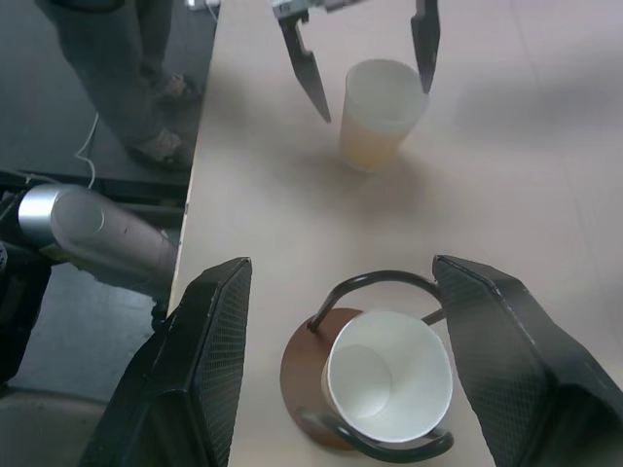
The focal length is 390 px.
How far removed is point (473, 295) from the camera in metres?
0.08

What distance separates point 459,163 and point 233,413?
36.4cm

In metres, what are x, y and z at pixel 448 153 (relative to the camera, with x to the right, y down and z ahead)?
(0.143, -0.081, 0.387)

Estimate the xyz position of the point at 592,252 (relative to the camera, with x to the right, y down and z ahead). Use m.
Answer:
(0.271, 0.018, 0.360)

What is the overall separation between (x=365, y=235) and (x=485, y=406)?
0.27 m

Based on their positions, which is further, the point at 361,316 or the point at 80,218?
the point at 80,218

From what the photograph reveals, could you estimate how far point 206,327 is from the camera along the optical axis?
0.223ft

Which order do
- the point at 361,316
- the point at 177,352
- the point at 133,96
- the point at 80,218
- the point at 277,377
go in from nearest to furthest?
1. the point at 177,352
2. the point at 361,316
3. the point at 277,377
4. the point at 80,218
5. the point at 133,96

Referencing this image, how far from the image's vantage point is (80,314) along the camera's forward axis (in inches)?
41.17

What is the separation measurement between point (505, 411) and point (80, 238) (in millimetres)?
422

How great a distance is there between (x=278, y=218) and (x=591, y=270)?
294 millimetres

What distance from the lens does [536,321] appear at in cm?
6.7

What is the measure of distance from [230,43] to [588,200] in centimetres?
41.7

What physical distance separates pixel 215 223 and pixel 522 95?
36.8 centimetres

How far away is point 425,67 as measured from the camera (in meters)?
0.27

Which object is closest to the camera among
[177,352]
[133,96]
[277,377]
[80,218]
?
[177,352]

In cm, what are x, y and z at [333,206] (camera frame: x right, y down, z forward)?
(2.5, -2.4, 35.6)

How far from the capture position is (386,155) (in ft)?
1.14

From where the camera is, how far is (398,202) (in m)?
0.36

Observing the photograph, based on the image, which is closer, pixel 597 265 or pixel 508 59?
pixel 597 265

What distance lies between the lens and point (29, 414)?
0.36 m

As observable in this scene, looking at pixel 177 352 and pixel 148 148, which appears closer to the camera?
pixel 177 352

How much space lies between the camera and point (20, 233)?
370mm
